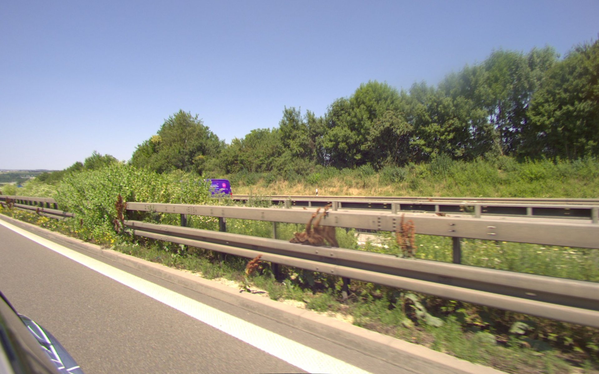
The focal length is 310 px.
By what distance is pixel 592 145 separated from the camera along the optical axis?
20.6 metres

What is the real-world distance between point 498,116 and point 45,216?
3344cm

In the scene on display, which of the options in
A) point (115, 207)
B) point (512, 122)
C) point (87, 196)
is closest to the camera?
point (115, 207)

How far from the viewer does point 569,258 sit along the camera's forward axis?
2975 millimetres

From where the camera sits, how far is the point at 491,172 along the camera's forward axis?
76.7ft

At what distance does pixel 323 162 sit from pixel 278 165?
5.92 metres

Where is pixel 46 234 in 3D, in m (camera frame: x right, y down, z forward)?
(-8.34, 1.60, 10.44)

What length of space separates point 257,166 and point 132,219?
34895 mm

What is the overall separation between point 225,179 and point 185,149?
55.9 meters

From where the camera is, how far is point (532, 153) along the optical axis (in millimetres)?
24196

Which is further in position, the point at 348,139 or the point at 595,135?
the point at 348,139

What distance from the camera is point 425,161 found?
30.2 meters

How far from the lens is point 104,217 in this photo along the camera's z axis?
7978 millimetres

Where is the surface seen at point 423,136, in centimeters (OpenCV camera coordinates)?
(1193, -445, 2890)

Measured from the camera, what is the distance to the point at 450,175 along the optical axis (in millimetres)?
25784

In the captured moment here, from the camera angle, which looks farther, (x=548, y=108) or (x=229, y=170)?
(x=229, y=170)

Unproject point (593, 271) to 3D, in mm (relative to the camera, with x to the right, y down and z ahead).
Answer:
(2738, 764, 2854)

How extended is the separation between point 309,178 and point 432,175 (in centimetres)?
1271

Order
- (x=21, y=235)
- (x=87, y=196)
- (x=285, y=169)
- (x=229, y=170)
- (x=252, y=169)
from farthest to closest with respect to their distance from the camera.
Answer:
(x=229, y=170) → (x=252, y=169) → (x=285, y=169) → (x=21, y=235) → (x=87, y=196)

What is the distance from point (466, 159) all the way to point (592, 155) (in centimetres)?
810

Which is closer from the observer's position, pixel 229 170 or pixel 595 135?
pixel 595 135

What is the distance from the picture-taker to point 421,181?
26.2 meters

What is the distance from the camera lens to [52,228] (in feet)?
35.7
